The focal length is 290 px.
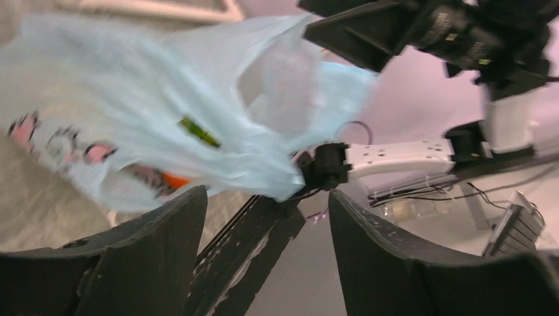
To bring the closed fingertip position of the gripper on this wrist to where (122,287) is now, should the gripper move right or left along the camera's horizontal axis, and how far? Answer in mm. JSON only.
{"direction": "left", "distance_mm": 32}

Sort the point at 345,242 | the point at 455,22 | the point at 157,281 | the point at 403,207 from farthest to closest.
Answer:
the point at 403,207 > the point at 455,22 > the point at 345,242 > the point at 157,281

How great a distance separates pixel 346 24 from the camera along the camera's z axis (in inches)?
10.00

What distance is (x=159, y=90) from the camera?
0.225 meters

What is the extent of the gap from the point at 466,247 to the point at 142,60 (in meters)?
1.025

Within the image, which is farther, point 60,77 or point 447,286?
point 60,77

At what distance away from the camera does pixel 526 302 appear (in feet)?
0.114

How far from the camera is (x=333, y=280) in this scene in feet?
2.150

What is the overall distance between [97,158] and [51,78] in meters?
0.088

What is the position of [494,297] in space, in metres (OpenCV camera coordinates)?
(0.030, 0.019, 0.040)

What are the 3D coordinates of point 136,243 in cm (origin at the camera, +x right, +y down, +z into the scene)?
(-3.8, 2.3, 7.6)

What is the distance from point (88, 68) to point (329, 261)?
60.3 cm

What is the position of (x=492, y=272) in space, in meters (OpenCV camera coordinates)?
(0.030, 0.016, 0.040)

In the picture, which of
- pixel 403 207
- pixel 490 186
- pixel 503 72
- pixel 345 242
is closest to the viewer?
pixel 345 242

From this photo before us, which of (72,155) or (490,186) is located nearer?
(72,155)

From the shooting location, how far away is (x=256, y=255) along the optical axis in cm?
52.0

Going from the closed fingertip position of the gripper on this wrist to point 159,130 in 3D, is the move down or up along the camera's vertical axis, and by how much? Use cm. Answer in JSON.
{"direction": "up", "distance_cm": 4.0}

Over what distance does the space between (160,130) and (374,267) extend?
7.44 inches

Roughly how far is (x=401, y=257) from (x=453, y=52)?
1.016 ft

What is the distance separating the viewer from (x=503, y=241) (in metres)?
0.586

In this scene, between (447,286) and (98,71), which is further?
(98,71)

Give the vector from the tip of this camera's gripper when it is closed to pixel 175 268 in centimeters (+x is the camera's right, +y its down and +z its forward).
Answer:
(-3.2, 2.2, -4.6)

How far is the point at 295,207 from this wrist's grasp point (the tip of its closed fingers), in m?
0.503

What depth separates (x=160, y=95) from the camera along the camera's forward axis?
0.225 metres

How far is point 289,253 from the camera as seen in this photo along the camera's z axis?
58.4 cm

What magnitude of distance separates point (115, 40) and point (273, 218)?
437 mm

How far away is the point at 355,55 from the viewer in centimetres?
27.0
